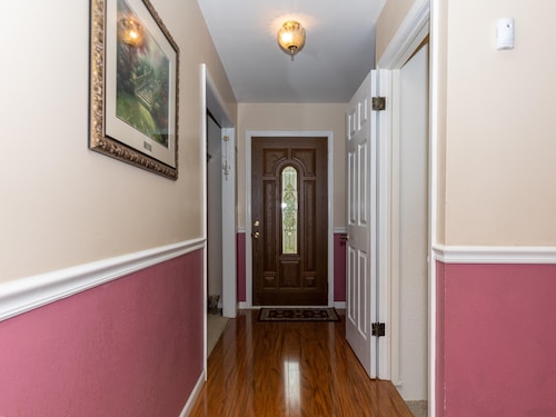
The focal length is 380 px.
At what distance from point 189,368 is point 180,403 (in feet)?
0.65

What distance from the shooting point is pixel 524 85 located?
140cm

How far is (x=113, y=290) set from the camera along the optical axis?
1.14m

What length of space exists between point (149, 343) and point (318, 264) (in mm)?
3053

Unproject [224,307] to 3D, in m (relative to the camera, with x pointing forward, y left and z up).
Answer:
(3.92, 0.56, -1.02)

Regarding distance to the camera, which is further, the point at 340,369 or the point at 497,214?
the point at 340,369

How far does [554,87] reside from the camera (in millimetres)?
1402

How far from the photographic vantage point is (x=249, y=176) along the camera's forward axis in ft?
13.9

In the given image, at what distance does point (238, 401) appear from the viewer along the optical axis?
2128 millimetres

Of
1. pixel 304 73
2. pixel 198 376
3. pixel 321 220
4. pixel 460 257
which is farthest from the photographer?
pixel 321 220

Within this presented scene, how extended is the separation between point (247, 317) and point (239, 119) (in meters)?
2.15

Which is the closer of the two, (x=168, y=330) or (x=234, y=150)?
(x=168, y=330)

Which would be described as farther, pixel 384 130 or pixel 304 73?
pixel 304 73

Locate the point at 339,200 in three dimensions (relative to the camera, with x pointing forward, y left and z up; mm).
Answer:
(4309, -685, 87)

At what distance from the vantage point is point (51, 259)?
830mm

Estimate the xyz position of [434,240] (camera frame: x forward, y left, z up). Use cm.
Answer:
(153, -61, -13)

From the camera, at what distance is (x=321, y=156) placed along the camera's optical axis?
14.1 ft

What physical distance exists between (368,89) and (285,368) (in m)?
1.92

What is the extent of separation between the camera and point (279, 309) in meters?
4.18

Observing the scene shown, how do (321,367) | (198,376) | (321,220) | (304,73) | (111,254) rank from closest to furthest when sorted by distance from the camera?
(111,254) < (198,376) < (321,367) < (304,73) < (321,220)

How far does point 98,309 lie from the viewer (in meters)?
1.04

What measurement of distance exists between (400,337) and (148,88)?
2.03m

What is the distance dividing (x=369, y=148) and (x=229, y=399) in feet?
5.63
